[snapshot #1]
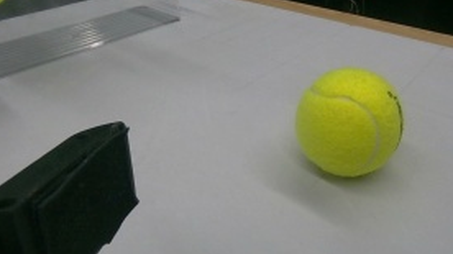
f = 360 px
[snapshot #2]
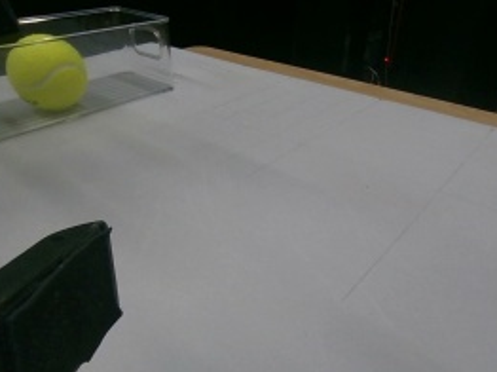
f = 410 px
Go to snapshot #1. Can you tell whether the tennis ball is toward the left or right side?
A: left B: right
B: right
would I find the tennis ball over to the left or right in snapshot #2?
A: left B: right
A: left
